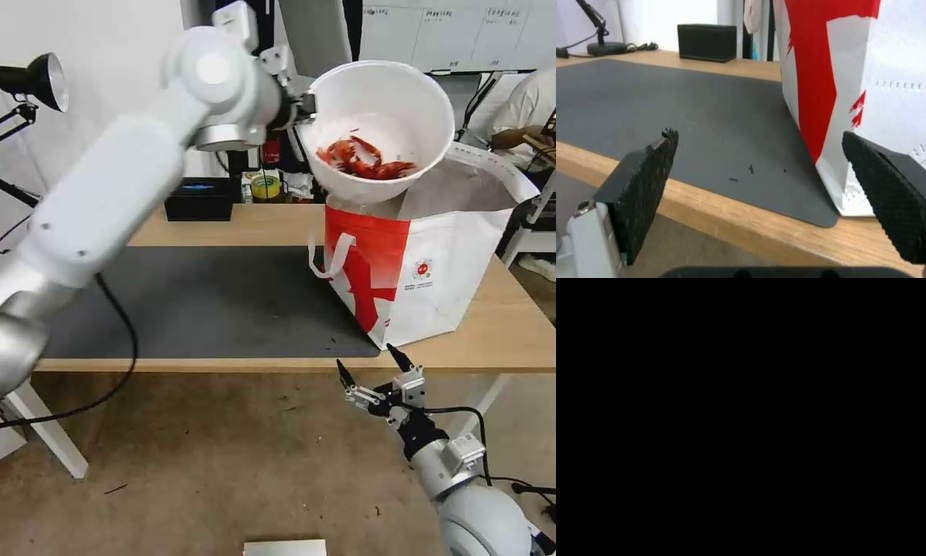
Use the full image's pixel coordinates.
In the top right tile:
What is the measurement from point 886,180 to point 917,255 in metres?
0.024

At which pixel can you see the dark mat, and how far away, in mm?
[671,109], 417 mm

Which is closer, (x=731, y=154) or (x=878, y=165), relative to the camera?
(x=878, y=165)

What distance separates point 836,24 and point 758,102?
28.8cm

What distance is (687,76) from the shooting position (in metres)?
0.600

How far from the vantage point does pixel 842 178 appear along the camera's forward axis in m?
0.178

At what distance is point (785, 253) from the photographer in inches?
7.31

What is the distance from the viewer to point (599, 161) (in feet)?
0.935

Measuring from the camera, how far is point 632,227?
8.0cm

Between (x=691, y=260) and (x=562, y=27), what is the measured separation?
1191mm

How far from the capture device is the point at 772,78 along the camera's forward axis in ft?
1.964

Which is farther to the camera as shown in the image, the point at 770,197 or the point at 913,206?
the point at 770,197

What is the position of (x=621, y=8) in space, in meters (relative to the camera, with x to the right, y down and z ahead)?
(-0.591, -0.483, 0.966)

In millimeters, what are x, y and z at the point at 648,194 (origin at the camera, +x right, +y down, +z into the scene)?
(-44, 20, 93)

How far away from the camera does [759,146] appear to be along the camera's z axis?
0.304 m

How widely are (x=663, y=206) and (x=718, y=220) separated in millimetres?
70

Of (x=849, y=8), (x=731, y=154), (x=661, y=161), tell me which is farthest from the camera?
(x=731, y=154)

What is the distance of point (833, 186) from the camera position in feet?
0.629
